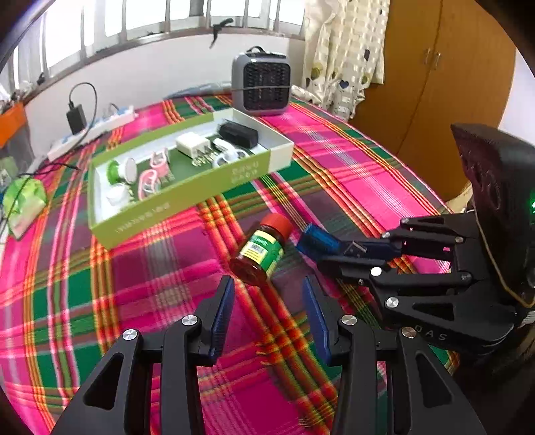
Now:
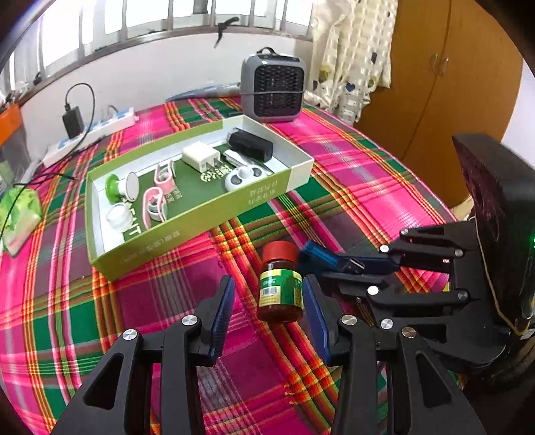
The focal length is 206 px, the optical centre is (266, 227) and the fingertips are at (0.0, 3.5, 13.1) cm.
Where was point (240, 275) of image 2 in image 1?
[221, 241]
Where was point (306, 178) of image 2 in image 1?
[288, 161]
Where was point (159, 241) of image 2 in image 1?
[151, 211]
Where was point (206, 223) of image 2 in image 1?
[192, 195]
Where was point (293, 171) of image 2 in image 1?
[273, 153]
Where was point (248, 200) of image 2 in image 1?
[231, 178]
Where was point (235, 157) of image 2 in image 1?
[223, 144]
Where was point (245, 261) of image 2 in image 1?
[226, 229]
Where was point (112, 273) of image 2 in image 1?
[109, 242]
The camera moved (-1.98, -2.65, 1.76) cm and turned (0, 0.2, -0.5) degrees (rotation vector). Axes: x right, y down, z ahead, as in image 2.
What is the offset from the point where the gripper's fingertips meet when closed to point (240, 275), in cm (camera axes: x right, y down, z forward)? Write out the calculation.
In image 1: (221, 241)
Lens distortion: small
Without the rotation = (221, 241) rotated by (0, -0.2, 0.5) degrees = (220, 241)
Parallax in y = 241 - 275 = -34 px
Pixels from centre = 241 - 227 = 14 px
Depth = (focal length * move down - pixels from centre * move ahead) / parallax = (206 * (-2.65) - 14 * 1.76) / (-34) = (-545.9 - 24.64) / (-34) = -570.54 / (-34) = 16.8 cm
Right of the camera = (x - centre x) * depth / focal length = (240 - 266) * 16.8 / 206 = -2.1 cm
Down from the camera = (y - centre y) * depth / focal length = (275 - 227) * 16.8 / 206 = 3.9 cm
From the fingertips = (right, down, depth) - fingertips = (-2.1, 3.9, 16.8) - (0.0, 3.5, 13.1) = (-2.1, 0.4, 3.7) cm
If I closed now, would that point be between the fingertips? no
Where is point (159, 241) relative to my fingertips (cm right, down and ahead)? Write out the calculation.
In image 1: (151, 211)
Lens distortion: too large to triangulate
Estimated depth: about 15.0 cm
Right of the camera: about -8.6 cm
Down from the camera: about 1.1 cm
From the fingertips = (right, down, depth) - fingertips = (-8.6, 1.1, 15.0) - (0.0, 3.5, 13.1) = (-8.6, -2.4, 1.9) cm
If I closed now, would that point be between the fingertips? no
